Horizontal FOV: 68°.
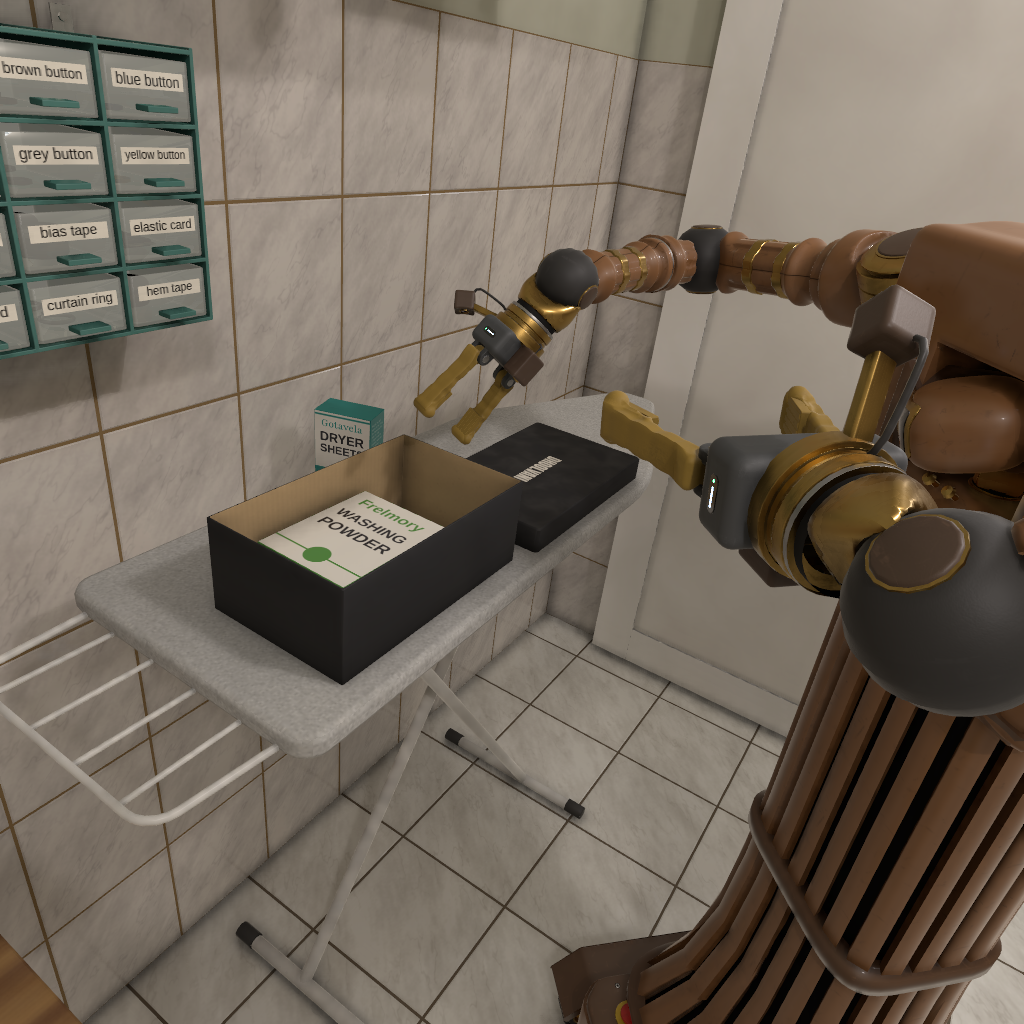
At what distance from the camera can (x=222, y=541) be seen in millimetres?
775

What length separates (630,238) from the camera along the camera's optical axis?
1.800m

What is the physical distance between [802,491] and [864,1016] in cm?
84.3

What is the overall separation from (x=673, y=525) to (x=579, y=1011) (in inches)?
43.54

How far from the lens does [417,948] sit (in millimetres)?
1412

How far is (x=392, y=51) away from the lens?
3.502 feet

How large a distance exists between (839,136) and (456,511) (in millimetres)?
1107

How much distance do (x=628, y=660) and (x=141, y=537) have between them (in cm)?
150.6

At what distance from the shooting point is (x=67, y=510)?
0.900 metres

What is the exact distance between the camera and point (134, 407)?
0.926 metres

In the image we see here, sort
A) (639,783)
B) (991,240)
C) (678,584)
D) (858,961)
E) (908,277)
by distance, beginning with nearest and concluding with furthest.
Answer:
1. (991,240)
2. (908,277)
3. (858,961)
4. (639,783)
5. (678,584)

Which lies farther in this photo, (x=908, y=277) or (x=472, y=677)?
(x=472, y=677)

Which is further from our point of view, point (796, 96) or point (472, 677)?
point (472, 677)

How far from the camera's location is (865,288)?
2.646ft

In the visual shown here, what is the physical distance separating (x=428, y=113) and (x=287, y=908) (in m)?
1.436

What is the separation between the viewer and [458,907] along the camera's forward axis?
1.492m

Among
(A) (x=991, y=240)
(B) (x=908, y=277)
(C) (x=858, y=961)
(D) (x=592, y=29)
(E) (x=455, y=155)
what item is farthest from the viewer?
(D) (x=592, y=29)

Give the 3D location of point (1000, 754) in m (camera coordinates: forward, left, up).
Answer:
(0.672, -0.433, -0.215)

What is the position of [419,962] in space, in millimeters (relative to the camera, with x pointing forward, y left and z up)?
(1390, 170, -827)

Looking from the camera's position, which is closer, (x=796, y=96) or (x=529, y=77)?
(x=529, y=77)

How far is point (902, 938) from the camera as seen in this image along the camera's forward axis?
2.576ft

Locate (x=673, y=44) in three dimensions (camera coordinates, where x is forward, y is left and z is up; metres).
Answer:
(1.602, -0.341, 0.988)

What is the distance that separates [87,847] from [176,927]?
354 millimetres
